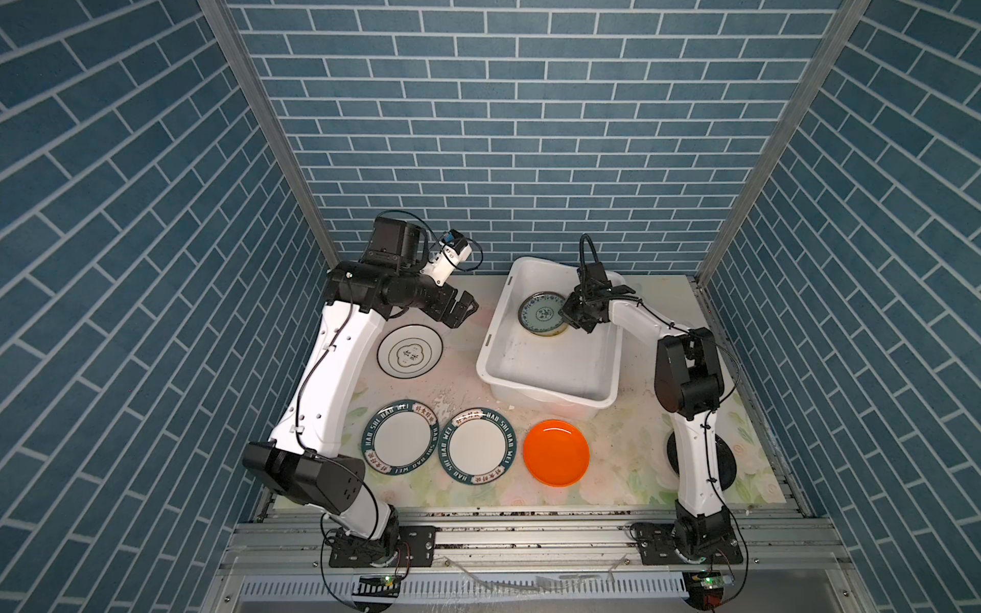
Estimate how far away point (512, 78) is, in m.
0.814
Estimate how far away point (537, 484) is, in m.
0.831
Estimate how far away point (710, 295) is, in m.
1.252
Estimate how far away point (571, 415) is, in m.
0.916
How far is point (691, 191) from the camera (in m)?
1.029
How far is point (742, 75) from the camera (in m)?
0.819
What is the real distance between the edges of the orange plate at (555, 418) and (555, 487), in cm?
15.3
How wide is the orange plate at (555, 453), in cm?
15.3
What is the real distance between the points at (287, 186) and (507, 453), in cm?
87.4
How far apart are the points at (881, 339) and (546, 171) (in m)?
0.772
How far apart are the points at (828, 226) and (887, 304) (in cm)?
20.6
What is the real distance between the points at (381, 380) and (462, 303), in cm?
48.6
